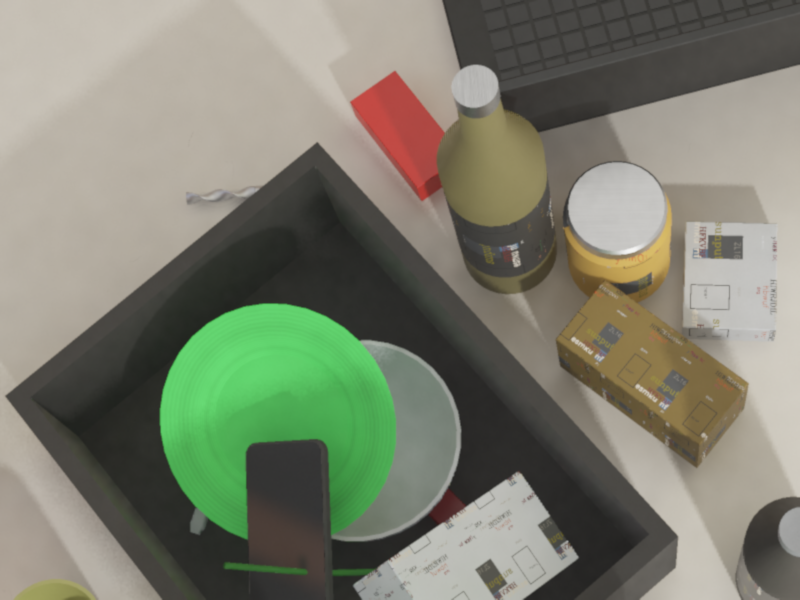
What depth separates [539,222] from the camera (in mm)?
1287

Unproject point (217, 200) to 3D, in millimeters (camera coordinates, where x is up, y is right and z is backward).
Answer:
(82, -151, -1450)

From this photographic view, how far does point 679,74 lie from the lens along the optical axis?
1336 millimetres

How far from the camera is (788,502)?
3.856 ft

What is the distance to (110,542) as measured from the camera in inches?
54.07

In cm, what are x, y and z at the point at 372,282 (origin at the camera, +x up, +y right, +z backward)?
(1.4, -2.2, -141.1)

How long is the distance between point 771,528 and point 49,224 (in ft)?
2.161

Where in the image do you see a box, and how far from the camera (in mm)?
(478, 553), 1204 mm

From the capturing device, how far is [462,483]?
1348 millimetres

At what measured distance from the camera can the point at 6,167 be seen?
149.2cm

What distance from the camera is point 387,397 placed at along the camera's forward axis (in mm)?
1257

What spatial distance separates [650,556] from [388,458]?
20.1 cm

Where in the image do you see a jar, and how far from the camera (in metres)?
(618, 230), 1.277 metres

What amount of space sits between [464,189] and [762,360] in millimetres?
297

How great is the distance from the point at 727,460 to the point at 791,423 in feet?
0.185

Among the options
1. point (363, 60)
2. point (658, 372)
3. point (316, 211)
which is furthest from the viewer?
point (363, 60)

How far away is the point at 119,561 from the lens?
1368 mm

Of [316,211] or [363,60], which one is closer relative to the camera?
[316,211]

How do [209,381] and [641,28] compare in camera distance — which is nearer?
[209,381]
